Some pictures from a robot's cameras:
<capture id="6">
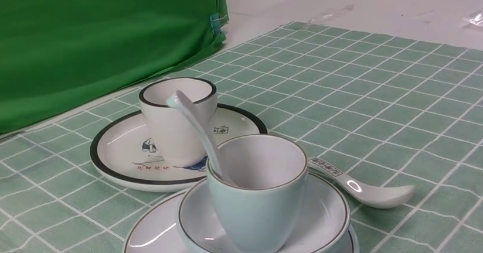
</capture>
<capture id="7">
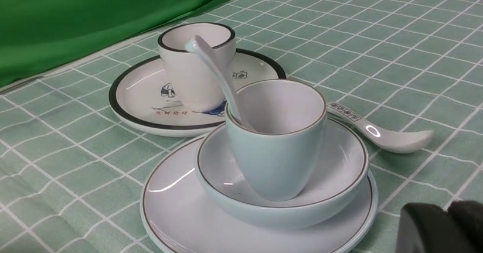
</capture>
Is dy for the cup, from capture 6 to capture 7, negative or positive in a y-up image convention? positive
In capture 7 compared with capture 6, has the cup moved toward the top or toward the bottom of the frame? toward the top
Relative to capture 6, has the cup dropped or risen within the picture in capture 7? risen
